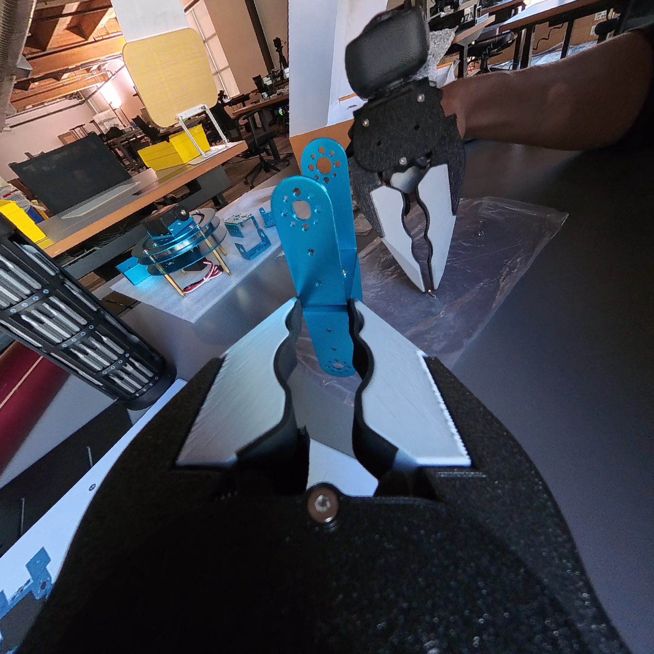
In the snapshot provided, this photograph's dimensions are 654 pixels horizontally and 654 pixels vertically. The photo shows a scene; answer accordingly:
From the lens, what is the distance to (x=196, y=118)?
1.13 m

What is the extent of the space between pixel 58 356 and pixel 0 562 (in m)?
0.14

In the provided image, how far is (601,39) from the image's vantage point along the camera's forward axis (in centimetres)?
157.3

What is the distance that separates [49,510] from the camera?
0.690ft

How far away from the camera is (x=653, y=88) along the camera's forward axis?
0.28m

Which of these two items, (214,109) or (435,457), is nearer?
(435,457)

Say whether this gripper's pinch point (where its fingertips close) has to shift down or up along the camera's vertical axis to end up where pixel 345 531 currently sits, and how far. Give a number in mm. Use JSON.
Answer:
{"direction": "down", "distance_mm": 50}

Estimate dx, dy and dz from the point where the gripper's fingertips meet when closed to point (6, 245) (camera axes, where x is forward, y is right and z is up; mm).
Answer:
(21, -203, 37)

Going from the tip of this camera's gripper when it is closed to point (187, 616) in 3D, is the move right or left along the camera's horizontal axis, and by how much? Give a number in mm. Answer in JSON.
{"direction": "left", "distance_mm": 20}

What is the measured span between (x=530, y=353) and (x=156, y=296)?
0.46 metres

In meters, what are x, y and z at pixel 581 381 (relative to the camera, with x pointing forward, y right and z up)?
(0.171, 0.159, -0.034)

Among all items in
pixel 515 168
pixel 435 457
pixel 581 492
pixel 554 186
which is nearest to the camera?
pixel 435 457

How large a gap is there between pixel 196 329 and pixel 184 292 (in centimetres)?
8.7

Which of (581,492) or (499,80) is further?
(499,80)

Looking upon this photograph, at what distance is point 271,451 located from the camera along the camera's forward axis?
0.07 meters

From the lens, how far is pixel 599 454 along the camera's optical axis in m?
0.14

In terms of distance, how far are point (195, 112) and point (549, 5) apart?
2.16m

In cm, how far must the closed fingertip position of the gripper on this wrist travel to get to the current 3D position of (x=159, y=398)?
21.4

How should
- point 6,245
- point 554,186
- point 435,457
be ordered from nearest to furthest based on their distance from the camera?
point 435,457
point 6,245
point 554,186

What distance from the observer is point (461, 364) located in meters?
0.20

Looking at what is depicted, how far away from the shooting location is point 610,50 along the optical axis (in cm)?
27.9

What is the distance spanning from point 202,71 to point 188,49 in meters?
0.07

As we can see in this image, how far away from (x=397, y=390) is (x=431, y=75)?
0.70 meters

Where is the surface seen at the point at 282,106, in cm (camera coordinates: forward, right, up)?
(413.1, -67.4, 332.1)

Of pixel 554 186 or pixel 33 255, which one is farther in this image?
pixel 554 186

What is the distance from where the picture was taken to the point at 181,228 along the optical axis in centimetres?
35.4

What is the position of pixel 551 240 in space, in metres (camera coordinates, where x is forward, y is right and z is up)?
(0.262, 0.215, 0.082)
